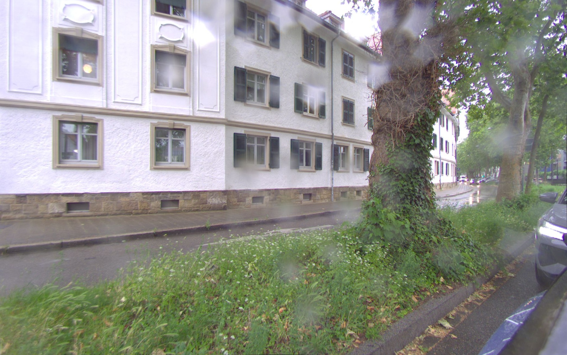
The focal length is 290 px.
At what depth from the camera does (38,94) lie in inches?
399

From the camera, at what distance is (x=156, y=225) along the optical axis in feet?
29.6

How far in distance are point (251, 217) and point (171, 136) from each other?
15.7 feet

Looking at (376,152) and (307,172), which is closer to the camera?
(376,152)

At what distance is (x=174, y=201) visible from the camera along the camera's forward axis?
475 inches

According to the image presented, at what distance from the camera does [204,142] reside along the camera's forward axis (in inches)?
491

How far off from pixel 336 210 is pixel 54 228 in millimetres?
10341

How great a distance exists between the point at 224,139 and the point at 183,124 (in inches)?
70.8

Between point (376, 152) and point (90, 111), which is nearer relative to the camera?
point (376, 152)

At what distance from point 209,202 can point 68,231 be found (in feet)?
17.4

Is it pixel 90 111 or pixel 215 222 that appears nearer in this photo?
pixel 215 222

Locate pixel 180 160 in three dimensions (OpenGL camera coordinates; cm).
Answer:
(-424, 57, -1253)

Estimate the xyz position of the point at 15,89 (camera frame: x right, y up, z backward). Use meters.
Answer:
(-8.93, 2.75, -9.92)

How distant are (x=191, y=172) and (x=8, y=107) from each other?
6.26 metres

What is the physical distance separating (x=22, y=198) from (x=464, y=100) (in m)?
20.3

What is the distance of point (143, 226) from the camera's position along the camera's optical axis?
889 centimetres

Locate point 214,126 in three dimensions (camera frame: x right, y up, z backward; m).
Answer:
(-2.81, 1.98, -12.63)

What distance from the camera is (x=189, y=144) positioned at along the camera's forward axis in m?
12.2

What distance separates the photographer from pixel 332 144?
699 inches

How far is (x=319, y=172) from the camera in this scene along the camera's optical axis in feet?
55.7

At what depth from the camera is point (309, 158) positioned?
677 inches

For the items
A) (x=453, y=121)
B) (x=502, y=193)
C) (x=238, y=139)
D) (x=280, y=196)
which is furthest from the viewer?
(x=453, y=121)

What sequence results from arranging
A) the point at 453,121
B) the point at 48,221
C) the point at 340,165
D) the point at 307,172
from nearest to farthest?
the point at 48,221 → the point at 307,172 → the point at 340,165 → the point at 453,121
